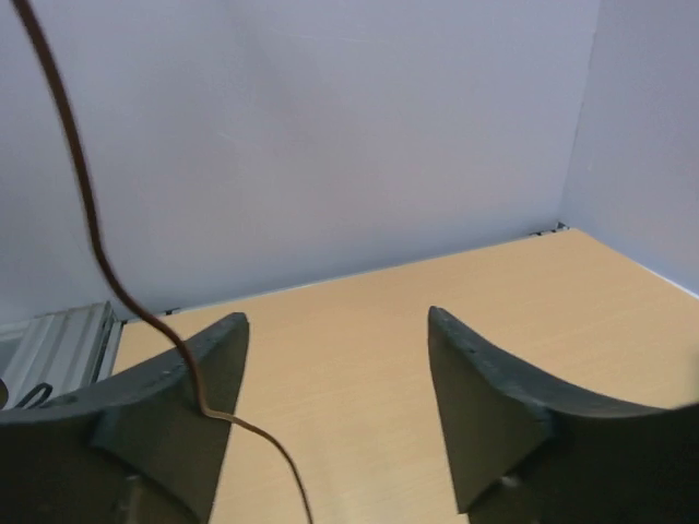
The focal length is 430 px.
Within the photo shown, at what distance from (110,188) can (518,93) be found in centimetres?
57.0

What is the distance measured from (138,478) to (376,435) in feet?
1.115

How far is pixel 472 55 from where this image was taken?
579 mm

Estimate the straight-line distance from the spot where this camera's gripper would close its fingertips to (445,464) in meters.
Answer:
0.269

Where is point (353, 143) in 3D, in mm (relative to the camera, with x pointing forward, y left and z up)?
(588, -3, 166)

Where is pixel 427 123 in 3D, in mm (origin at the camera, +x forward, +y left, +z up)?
(607, -107, 199)

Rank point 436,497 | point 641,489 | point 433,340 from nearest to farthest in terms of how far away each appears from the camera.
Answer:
point 641,489, point 433,340, point 436,497

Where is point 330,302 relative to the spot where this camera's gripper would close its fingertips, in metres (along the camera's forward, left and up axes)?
(0.419, 0.022, -0.030)

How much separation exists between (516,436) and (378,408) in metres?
0.359

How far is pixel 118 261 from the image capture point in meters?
0.573

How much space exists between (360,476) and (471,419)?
0.292 metres

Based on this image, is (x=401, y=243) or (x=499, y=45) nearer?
(x=499, y=45)

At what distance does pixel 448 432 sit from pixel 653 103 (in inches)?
24.31

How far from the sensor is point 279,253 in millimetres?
633

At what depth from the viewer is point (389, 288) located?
23.09 inches

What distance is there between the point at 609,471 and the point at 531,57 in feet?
2.225

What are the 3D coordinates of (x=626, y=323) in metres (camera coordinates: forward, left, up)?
(0.495, -0.318, -0.068)

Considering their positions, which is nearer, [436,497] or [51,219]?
[436,497]

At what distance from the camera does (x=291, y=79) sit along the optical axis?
20.74 inches

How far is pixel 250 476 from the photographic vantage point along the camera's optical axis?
1.184ft

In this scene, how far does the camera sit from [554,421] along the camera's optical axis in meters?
0.057

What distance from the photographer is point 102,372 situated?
19.37 inches

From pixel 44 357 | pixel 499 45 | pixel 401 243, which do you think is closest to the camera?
pixel 44 357

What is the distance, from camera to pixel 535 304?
537mm

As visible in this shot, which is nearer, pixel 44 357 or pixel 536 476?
pixel 536 476

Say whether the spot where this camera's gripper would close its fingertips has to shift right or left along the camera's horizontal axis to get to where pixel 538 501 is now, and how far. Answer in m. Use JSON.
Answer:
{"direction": "right", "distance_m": 0.034}

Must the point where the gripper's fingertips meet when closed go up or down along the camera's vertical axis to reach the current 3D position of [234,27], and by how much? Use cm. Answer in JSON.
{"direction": "up", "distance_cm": 28.8}
